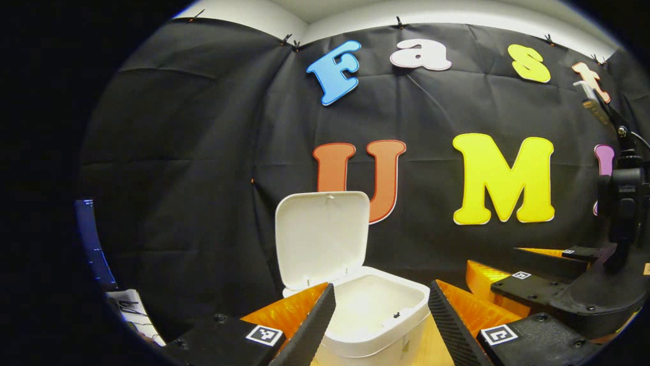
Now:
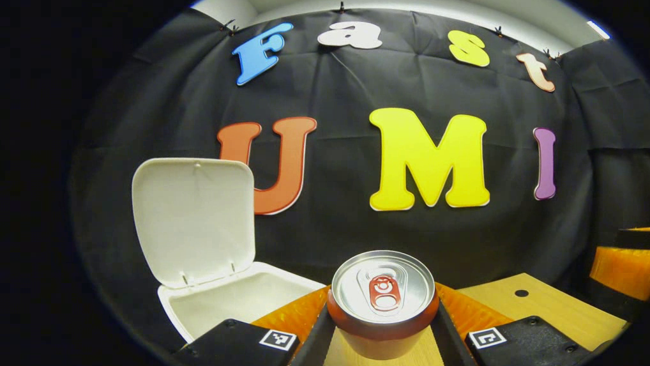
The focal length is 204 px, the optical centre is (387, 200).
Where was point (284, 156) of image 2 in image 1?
[379, 175]
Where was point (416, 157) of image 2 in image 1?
[493, 178]
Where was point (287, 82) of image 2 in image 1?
[371, 104]
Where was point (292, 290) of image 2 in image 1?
[391, 288]
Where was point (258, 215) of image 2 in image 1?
hidden
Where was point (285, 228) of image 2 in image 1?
[380, 237]
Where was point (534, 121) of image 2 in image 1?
[595, 137]
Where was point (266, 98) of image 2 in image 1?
[353, 119]
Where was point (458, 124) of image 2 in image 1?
[529, 147]
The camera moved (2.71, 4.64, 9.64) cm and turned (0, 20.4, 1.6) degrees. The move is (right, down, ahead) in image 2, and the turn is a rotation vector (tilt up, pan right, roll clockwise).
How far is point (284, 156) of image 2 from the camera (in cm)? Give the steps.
Match in image 1: (379, 175)
Lens distortion: too large to triangulate
Depth ≈ 45.8 cm
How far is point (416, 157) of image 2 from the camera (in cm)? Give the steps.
Match in image 1: (493, 178)
Lens distortion: too large to triangulate
Depth ≈ 50.3 cm
